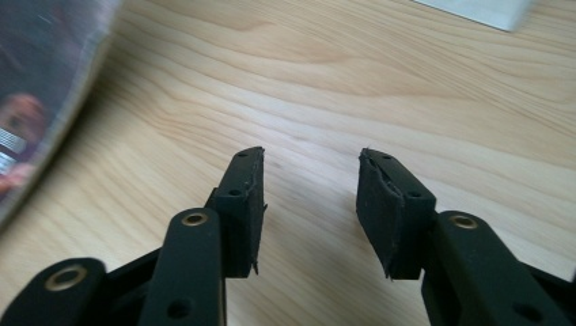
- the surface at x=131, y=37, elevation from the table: 0 centimetres
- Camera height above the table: 11 centimetres
